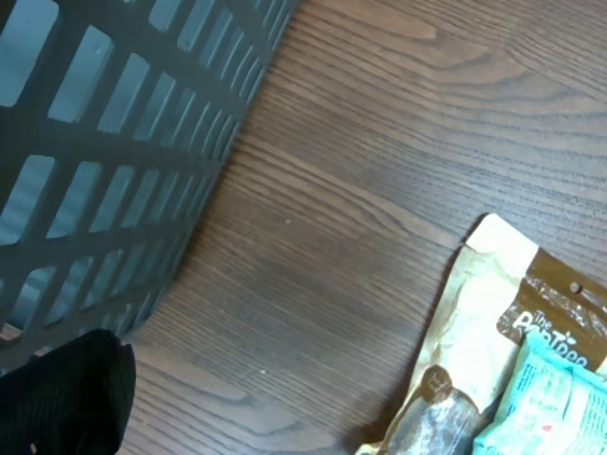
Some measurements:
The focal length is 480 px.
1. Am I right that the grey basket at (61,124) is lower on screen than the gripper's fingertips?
No.
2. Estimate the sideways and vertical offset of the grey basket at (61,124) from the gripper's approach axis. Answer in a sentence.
The in-plane displacement from the gripper axis to the grey basket at (61,124) amounts to 8.4 cm to the left and 2.9 cm up.
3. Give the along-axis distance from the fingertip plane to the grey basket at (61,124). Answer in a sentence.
Depth-wise, along the approach, the grey basket at (61,124) lies in front of the fingers by 6.0 cm.
